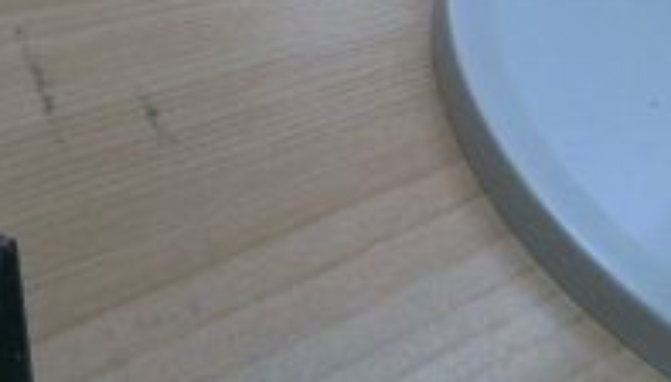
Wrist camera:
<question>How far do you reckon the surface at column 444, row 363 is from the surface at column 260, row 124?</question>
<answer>2.7 inches</answer>
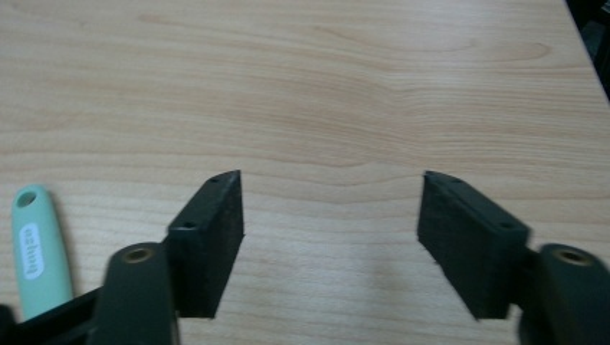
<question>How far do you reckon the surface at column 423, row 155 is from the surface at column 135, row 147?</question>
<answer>5.6 inches</answer>
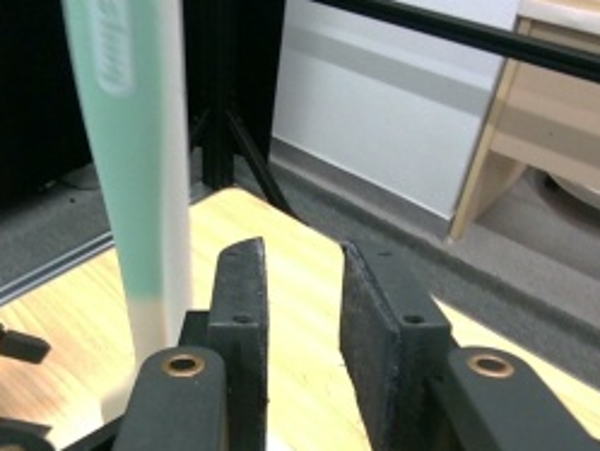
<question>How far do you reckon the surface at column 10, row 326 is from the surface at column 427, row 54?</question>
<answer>50.7 inches</answer>
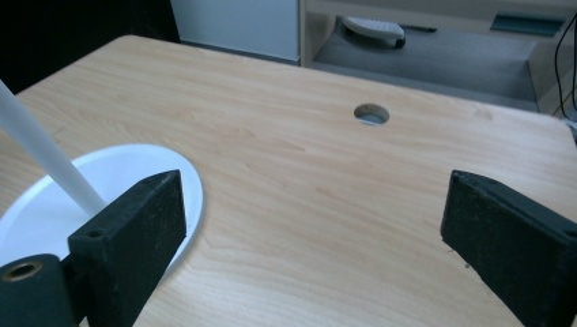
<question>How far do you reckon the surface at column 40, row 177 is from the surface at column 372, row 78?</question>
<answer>59.8 inches</answer>
